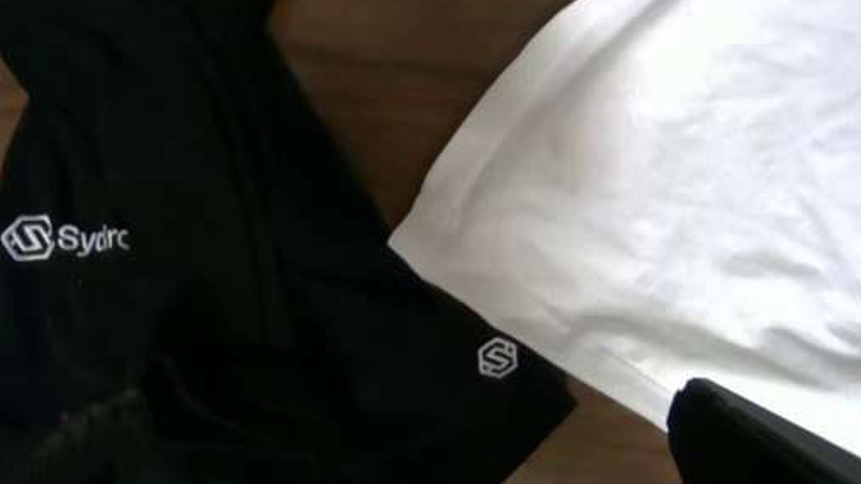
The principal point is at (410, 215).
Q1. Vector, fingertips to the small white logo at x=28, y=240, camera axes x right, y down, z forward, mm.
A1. -178, -22, 159

